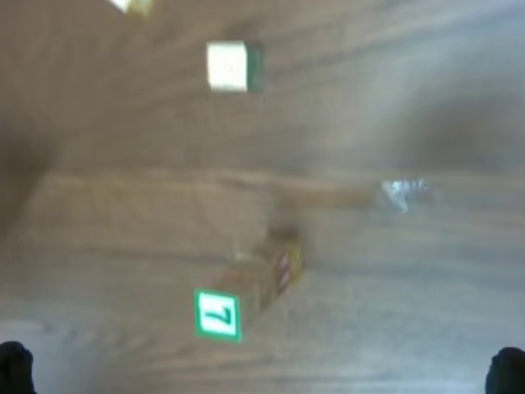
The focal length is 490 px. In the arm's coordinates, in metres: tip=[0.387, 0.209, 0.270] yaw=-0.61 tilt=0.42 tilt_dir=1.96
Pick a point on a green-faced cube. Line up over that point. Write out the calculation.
Green-faced cube: at (234, 58)
Spot straight below the gripper: (410, 166)
Offset right in the image ≈ -0.126 m
Offset up in the image ≈ 0.075 m
Image right, in the arm's axes = (cos(yaw), sin(yaw)) = (cos(-0.61), sin(-0.61)) = (0.820, -0.573)
Image up, in the arm's axes = (-sin(yaw), cos(yaw)) = (0.573, 0.820)
Move = offset right × image right + offset up × image up = -0.126 × (0.820, -0.573) + 0.075 × (0.573, 0.820) = (-0.060, 0.134) m
New position = tip + move = (0.387, 0.209) + (-0.060, 0.134) = (0.327, 0.343) m
Distance to move = √((-0.060)² + 0.134²) = 0.147 m
Already lined up (within 0.02 m)? 0.147 ≥ 0.02, so no
